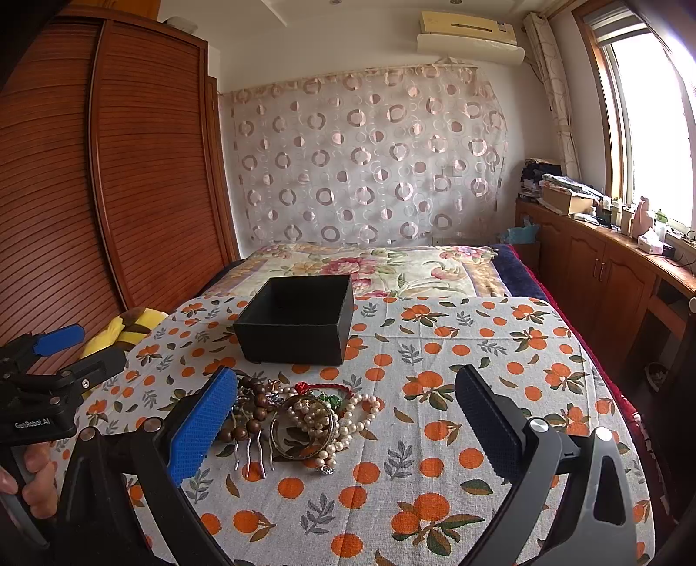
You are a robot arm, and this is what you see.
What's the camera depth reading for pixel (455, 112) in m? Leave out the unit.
1.59
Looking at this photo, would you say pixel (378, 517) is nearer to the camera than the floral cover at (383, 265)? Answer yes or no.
Yes
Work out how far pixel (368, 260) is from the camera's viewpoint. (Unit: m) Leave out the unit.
1.33
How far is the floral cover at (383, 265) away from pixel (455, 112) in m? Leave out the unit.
1.47
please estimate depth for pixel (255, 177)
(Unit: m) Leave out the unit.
2.08
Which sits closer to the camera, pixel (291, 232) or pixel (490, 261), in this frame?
pixel (490, 261)
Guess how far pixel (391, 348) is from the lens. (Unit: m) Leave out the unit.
0.32
